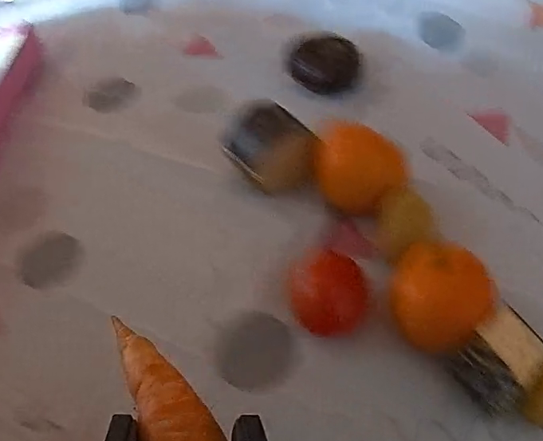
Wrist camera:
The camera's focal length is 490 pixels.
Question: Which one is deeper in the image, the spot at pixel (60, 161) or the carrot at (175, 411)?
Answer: the spot at pixel (60, 161)

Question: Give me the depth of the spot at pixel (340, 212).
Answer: 8.5in

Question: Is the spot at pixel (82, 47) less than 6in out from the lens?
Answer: nope

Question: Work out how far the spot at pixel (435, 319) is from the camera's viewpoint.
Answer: 6.2in

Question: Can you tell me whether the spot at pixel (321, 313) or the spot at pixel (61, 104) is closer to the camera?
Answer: the spot at pixel (321, 313)

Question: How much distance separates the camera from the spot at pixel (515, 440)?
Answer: 5.9in

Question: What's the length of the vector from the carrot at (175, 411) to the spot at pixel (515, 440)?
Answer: 5.0in

